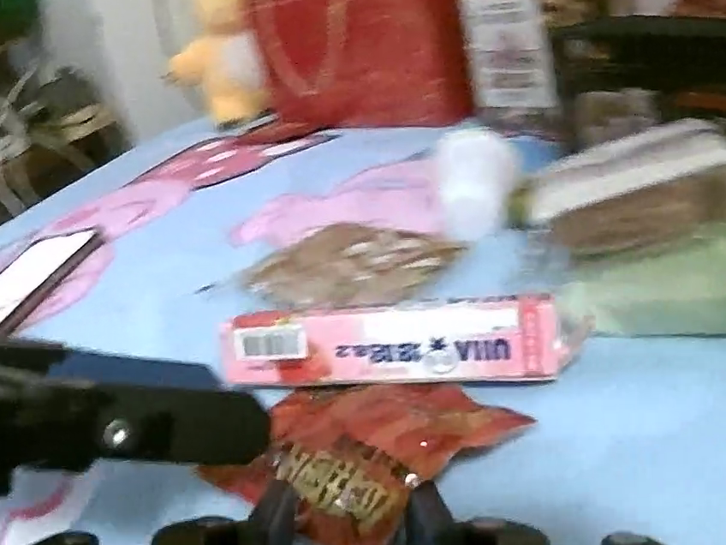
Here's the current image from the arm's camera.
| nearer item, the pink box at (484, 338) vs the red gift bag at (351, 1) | pink box |
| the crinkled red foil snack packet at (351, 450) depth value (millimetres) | 169 |
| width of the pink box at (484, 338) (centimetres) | 2.4 |
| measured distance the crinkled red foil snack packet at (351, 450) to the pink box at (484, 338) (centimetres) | 5.5 |
